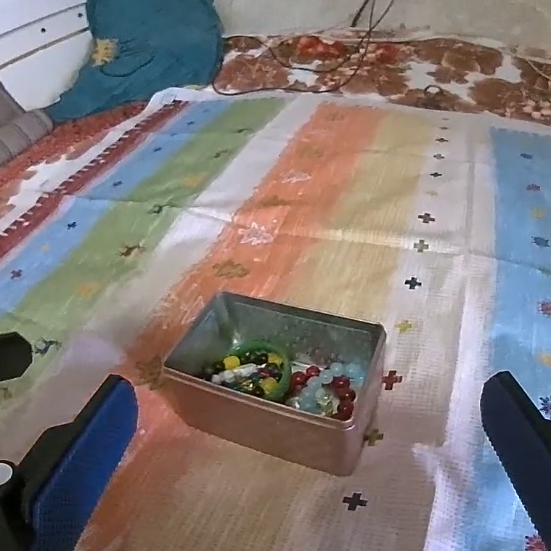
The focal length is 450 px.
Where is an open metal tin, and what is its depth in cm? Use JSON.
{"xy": [277, 428], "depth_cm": 27.9}
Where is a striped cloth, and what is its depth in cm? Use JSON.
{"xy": [535, 295], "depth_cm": 41.5}
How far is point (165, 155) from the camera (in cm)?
70.5
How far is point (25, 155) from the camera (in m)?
0.770
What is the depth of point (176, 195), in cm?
59.5
